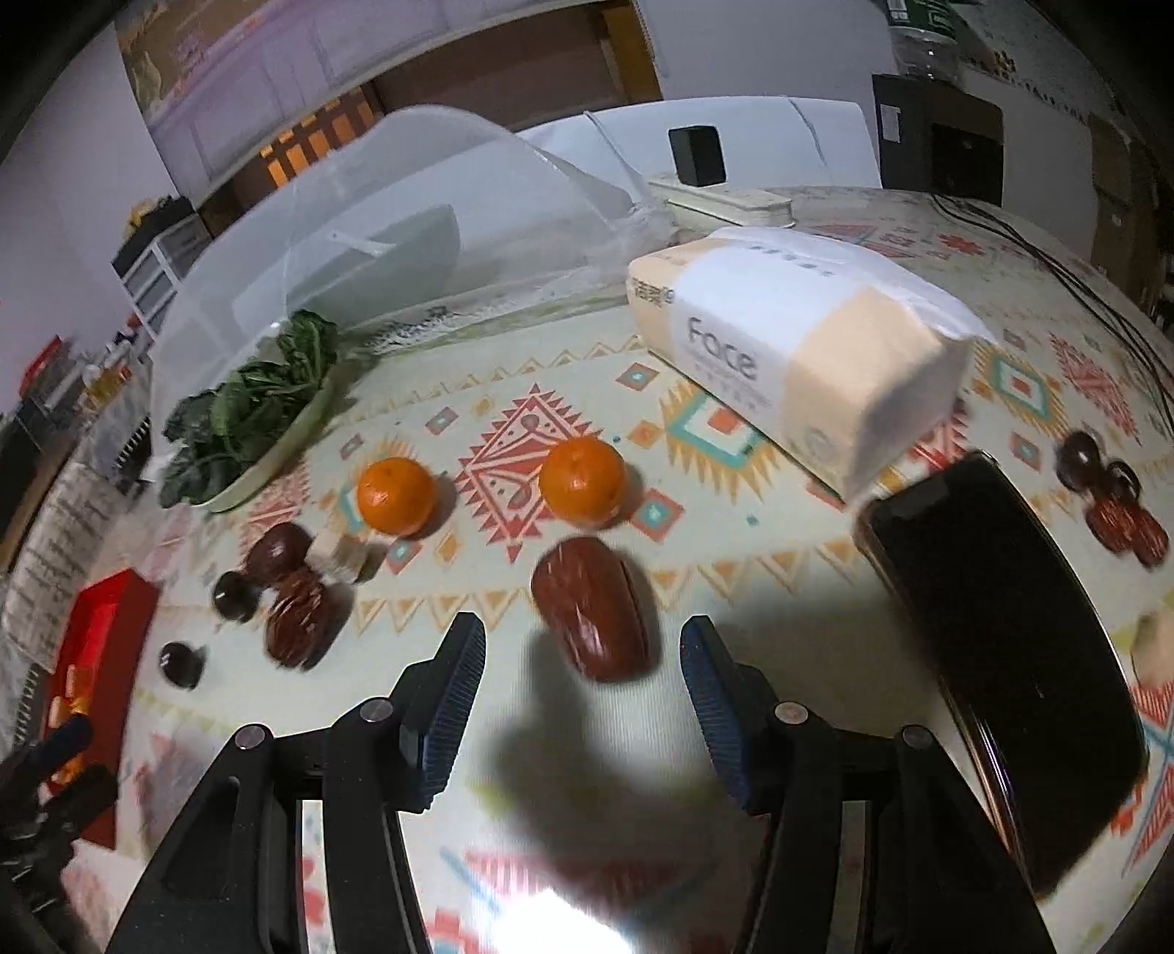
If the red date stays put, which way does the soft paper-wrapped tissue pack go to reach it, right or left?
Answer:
left
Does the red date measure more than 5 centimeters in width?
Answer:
no
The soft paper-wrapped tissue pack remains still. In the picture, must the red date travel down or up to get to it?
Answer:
up
